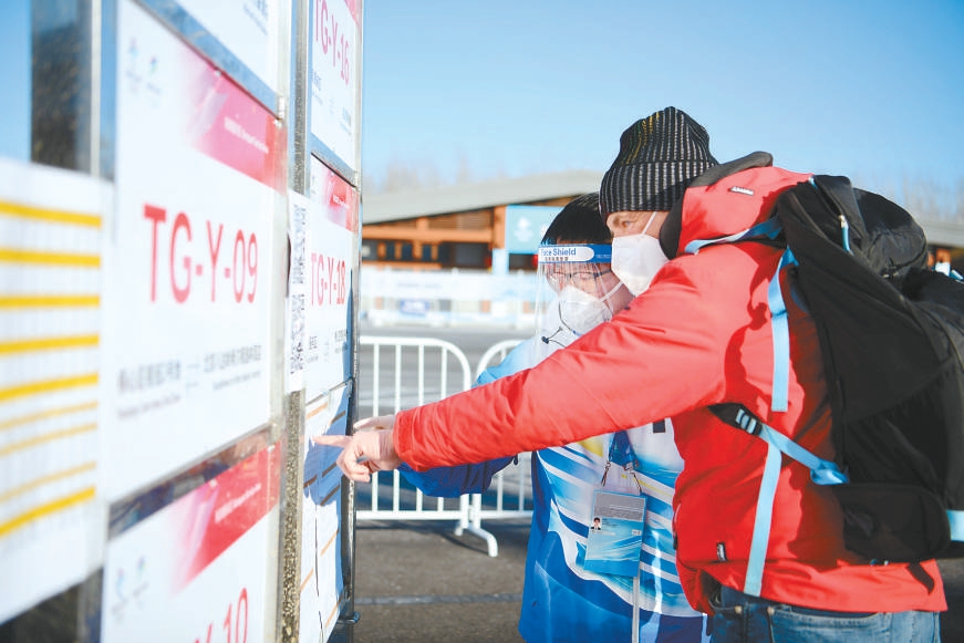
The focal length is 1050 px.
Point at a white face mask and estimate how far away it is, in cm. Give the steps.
Location: (638, 259)
Edges: (633, 294), (653, 213)
Apparent size = sqrt((653 - 633)^2 + (294 - 213)^2) = 83 px
Real size ≈ 12.0 cm
Depth = focal length * real size / apparent size = 1050 * 12.0 / 83 = 151.8 cm
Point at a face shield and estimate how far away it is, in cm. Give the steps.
Location: (574, 292)
Edges: (543, 355), (595, 245)
Apparent size = sqrt((595 - 543)^2 + (355 - 245)^2) = 122 px
Real size ≈ 20.2 cm
Depth = focal length * real size / apparent size = 1050 * 20.2 / 122 = 173.9 cm
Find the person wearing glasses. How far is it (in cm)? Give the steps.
Location: (586, 472)
Edges: (559, 213), (605, 638)
Apparent size = sqrt((605 - 559)^2 + (638 - 213)^2) = 427 px
Real size ≈ 66.9 cm
Depth = focal length * real size / apparent size = 1050 * 66.9 / 427 = 164.5 cm
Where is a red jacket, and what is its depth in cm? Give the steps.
Location: (682, 381)
Edges: (584, 336), (943, 598)
Apparent size = sqrt((943 - 584)^2 + (598 - 336)^2) = 444 px
Real size ≈ 50.5 cm
Depth = focal length * real size / apparent size = 1050 * 50.5 / 444 = 119.4 cm
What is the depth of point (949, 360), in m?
1.100
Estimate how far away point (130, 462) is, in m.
0.938
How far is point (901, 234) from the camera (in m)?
1.207
